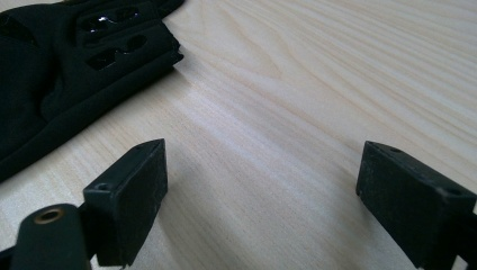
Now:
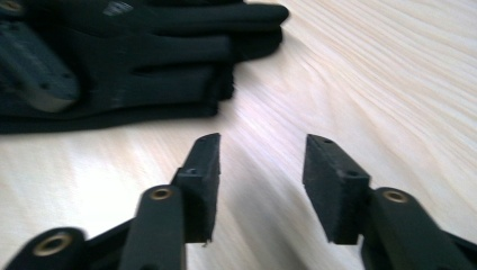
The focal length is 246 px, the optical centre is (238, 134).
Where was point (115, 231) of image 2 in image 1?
on the gripper
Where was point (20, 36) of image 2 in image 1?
moved
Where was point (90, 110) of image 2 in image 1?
moved
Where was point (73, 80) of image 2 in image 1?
moved
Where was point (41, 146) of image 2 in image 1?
out of view
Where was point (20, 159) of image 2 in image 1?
out of view
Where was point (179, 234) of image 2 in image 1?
on the gripper
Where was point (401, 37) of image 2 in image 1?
out of view
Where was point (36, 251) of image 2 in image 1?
on the gripper
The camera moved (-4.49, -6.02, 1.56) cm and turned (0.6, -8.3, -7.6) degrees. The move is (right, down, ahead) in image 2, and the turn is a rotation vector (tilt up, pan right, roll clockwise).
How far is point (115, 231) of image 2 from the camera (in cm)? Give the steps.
Match in image 1: it moves with the camera, so can't triangulate
Depth ≈ 6.3 cm
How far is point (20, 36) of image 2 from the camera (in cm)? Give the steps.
Match in image 1: it moved, so can't triangulate
Depth ≈ 11.8 cm
